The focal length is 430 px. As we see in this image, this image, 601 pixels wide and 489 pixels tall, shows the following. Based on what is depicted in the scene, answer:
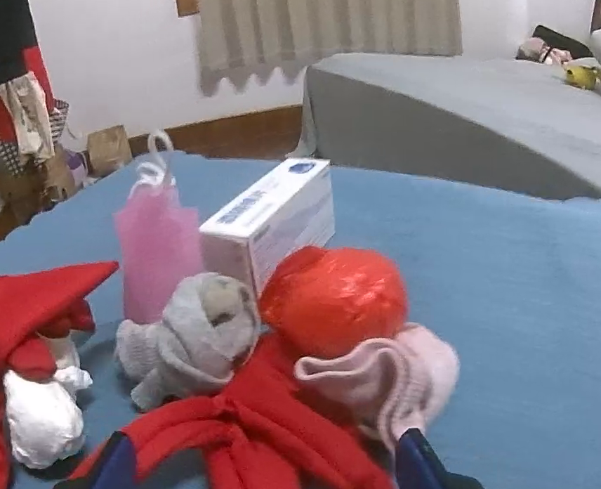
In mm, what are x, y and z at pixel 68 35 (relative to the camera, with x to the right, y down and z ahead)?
(-1171, -1170, 1857)

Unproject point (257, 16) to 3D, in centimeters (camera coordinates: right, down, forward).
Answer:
(-20.1, -123.2, 207.3)

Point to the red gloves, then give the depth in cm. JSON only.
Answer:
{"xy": [259, 476], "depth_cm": 13.2}

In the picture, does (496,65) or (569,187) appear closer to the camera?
(569,187)

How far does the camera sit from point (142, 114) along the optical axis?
2.210 metres

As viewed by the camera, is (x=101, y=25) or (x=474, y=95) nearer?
(x=474, y=95)

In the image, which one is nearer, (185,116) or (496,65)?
(496,65)

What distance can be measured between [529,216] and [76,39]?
2.331 meters

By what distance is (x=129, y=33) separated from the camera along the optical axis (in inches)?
77.73

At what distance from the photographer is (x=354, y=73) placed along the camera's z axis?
150.9 cm

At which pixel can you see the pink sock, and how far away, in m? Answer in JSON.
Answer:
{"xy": [399, 384], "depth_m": 0.133}

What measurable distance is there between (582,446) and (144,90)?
2.414 m

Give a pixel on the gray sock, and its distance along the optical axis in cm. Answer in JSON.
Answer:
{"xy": [189, 335], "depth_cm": 16.3}

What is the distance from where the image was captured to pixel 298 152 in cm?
205.0

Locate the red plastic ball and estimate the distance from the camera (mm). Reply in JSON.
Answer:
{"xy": [336, 300], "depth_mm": 156}

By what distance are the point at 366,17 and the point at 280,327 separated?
8.190 ft

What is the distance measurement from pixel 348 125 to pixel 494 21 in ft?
6.078

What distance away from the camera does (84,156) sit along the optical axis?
6.965 feet

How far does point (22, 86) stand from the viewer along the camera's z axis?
1248 millimetres

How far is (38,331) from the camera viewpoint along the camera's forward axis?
0.497 ft

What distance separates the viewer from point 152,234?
0.187 meters
